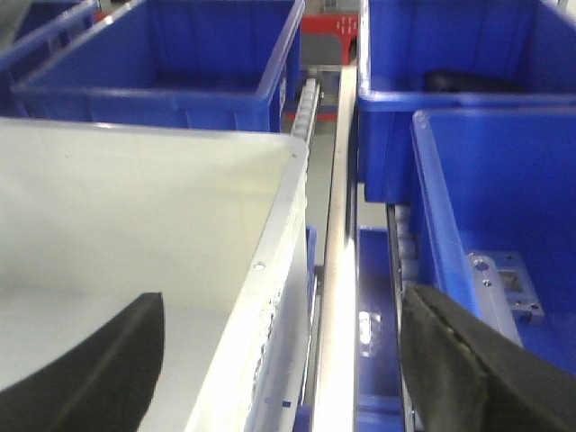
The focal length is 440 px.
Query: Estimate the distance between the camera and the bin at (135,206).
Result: Roughly 42.9 cm
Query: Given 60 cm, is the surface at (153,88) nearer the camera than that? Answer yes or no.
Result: No
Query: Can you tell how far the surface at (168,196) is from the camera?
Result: Roughly 41.3 cm
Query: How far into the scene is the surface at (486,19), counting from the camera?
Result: Roughly 90.0 cm
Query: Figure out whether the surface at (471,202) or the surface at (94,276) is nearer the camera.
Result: The surface at (94,276)
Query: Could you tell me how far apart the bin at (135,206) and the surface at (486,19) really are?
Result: Roughly 81.1 cm
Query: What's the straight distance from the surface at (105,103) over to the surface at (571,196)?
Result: Roughly 60.9 cm
